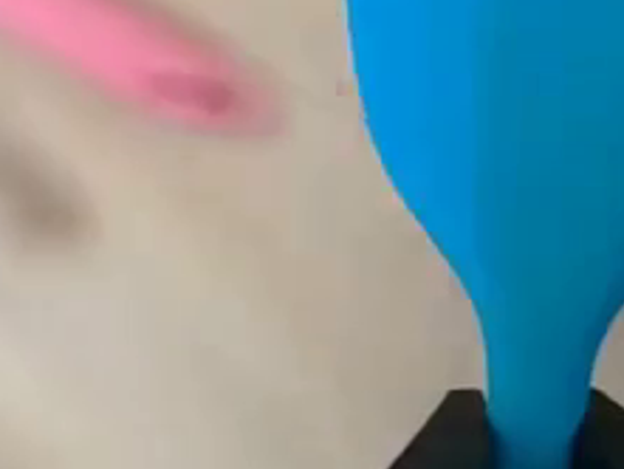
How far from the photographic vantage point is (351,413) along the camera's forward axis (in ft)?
0.653

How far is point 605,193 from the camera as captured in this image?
0.083m

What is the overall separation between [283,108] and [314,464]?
81mm

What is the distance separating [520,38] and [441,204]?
0.017 m

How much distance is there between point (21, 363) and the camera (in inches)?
10.06

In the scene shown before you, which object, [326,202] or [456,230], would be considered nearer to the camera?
[456,230]

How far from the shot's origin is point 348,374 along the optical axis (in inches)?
7.75

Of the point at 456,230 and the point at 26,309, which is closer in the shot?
the point at 456,230

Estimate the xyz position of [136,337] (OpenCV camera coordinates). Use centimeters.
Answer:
(-4.2, 2.5, 22.9)

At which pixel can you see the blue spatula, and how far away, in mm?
[583,69], 79 mm

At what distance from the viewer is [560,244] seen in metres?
0.085

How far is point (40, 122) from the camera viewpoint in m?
0.228

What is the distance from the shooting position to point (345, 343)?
19.5 cm

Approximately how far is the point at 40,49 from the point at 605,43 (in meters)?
0.170

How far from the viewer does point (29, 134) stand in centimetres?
23.2

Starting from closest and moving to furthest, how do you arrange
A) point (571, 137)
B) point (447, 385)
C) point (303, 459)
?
point (571, 137) < point (447, 385) < point (303, 459)

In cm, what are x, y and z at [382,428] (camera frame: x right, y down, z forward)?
(1.6, 4.2, 19.6)
